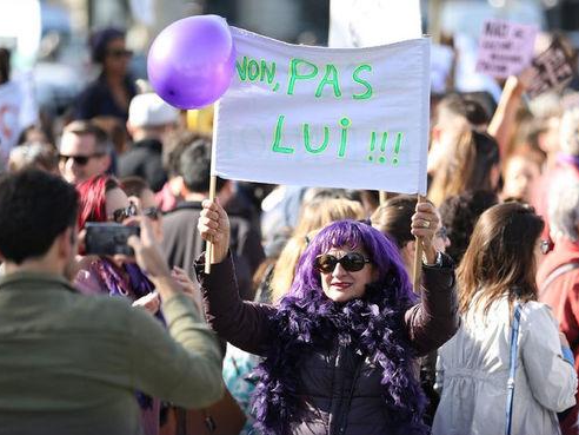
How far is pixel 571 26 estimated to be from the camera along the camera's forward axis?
66.4 metres

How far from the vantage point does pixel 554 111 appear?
76.4 feet

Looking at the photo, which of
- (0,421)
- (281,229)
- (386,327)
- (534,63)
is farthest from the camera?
(534,63)

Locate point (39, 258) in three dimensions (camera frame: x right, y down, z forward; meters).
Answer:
(-0.66, 0.11, 7.98)

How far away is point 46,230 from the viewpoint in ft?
26.1

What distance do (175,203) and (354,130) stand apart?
21.6 ft

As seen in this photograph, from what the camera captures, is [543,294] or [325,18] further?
[325,18]

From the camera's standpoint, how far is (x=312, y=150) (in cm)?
1144

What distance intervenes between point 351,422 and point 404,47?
1631 millimetres

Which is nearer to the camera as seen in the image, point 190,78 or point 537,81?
point 190,78

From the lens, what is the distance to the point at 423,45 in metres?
11.4

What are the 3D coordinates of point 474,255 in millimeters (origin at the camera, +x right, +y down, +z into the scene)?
(756, 154, 12331)

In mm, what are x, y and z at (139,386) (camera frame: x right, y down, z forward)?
(-393, 441, 7925)

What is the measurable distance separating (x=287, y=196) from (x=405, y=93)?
21.2 ft

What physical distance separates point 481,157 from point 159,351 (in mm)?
9774

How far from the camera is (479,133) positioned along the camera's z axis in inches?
697

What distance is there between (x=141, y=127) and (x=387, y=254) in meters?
10.5

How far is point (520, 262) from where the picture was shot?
12.2 meters

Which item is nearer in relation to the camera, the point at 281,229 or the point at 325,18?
the point at 281,229

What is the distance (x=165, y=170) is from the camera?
66.9ft

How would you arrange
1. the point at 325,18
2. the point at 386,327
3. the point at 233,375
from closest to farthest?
the point at 386,327 → the point at 233,375 → the point at 325,18

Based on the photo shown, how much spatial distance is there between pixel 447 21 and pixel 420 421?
4494 centimetres

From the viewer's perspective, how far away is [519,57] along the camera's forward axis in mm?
22644
